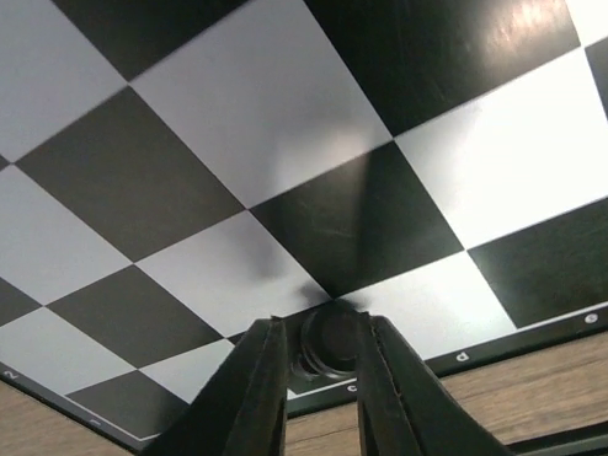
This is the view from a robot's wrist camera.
[request] relative position of the board at pixel <291, 116> wrt fingertips in gripper coords
I need it in cm.
[reply] 0.5 to the left, 4.5 up, 0.5 forward
